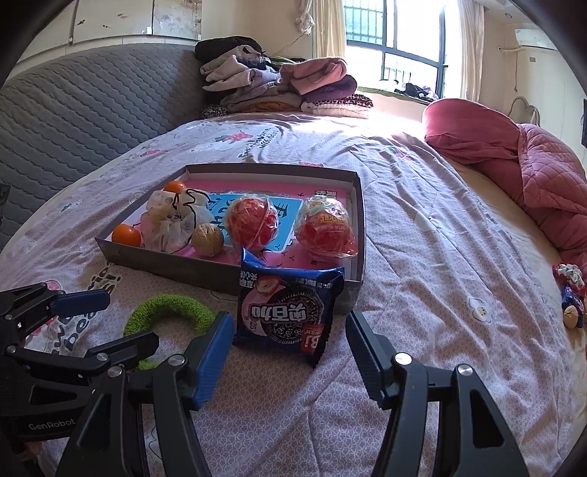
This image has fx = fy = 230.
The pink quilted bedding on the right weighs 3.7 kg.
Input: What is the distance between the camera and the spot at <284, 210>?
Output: 279 millimetres
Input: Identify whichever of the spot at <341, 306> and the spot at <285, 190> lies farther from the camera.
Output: the spot at <285, 190>
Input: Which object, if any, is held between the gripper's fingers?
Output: Nothing clearly held
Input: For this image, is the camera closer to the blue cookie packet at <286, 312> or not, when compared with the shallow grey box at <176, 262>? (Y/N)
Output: Y
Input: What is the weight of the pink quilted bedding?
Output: It weighs 3.7 kg.
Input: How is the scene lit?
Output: Bright daylight comes in through the window at the back, which looks washed out.
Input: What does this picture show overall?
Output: Black robot grippers with blue fingertips reach over a bed with a patterned sheet, where a shallow box of assorted items, a dark blue snack packet and a curved green fuzzy object sit, with folded bedding behind.
